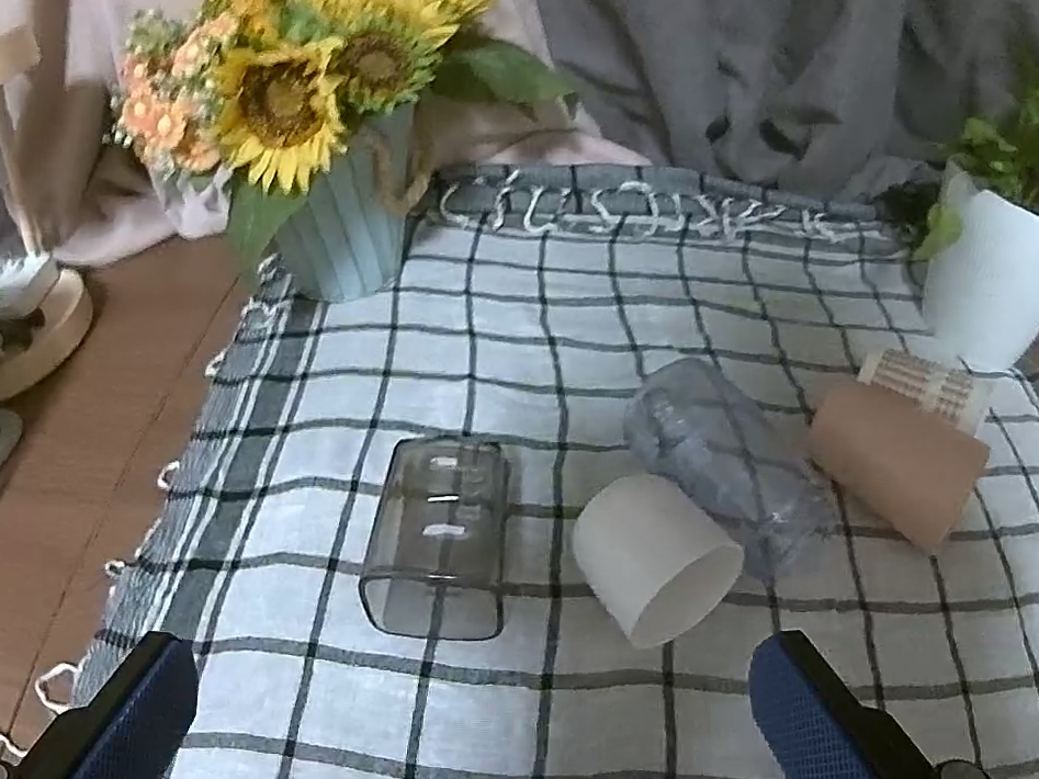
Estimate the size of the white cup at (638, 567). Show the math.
Actual size ≈ 6.4 cm
Opposite edges: (602, 604), (699, 507)
Size in pixels = √((699 - 602)² + (604 - 507)²) = 137 px
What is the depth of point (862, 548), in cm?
35.1
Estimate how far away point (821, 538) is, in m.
0.359
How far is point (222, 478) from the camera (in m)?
0.411
